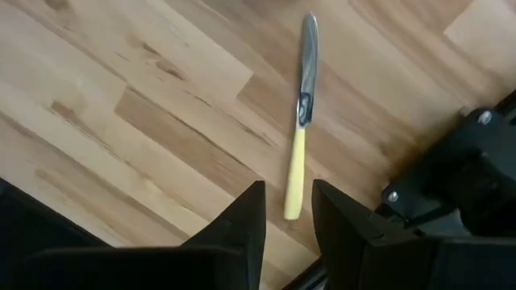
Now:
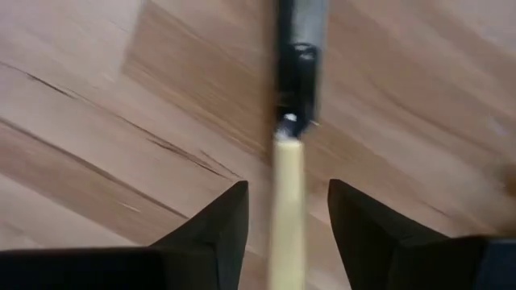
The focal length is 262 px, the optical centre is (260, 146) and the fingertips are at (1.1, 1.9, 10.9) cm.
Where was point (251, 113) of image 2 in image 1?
[287, 117]
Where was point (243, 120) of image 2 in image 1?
[283, 120]
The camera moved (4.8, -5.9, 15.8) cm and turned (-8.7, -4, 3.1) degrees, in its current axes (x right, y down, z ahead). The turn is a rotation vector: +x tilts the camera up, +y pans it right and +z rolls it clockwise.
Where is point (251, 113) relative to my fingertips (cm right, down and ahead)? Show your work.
Same point in image 1: (287, 117)
Lens distortion: small
Corrected for the turn = (287, 117) rotated by (8.7, 4, -3.1) degrees = (304, 73)
Parallax in x = 304 - 251 = 53 px
Pixels from centre = 304 - 260 = 44 px
Depth = (focal length × move right - pixels from centre × move ahead) / parallax = (262 × 4.8 - 44 × 15.8) / 53 = (1257.6 - 695.2) / 53 = 562.4 / 53 = 10.6 cm
Right of the camera = (x - centre x) × depth / focal length = (251 - 260) × 10.6 / 262 = -0.4 cm
Down from the camera = (y - centre y) × depth / focal length = (113 - 146) × 10.6 / 262 = -1.3 cm
From the fingertips = (right, down, depth) - fingertips = (-0.4, -1.3, 10.6) - (1.1, 1.9, 10.9) = (-1.5, -3.2, -0.3) cm
Between the fingers? no
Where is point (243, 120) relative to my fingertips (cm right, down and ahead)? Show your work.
Same point in image 1: (283, 120)
Lens distortion: small
Corrected for the turn = (283, 120) rotated by (8.7, 4, -3.1) degrees = (300, 77)
Parallax in x = 300 - 243 = 57 px
Pixels from centre = 300 - 260 = 40 px
Depth = (focal length × move right - pixels from centre × move ahead) / parallax = (262 × 4.8 - 40 × 15.8) / 57 = (1257.6 - 632) / 57 = 625.6 / 57 = 11.0 cm
Right of the camera = (x - centre x) × depth / focal length = (243 - 260) × 11.0 / 262 = -0.7 cm
Down from the camera = (y - centre y) × depth / focal length = (120 - 146) × 11.0 / 262 = -1.1 cm
From the fingertips = (right, down, depth) - fingertips = (-0.7, -1.1, 11.0) - (1.1, 1.9, 10.9) = (-1.8, -3.0, 0.1) cm
Between the fingers? no
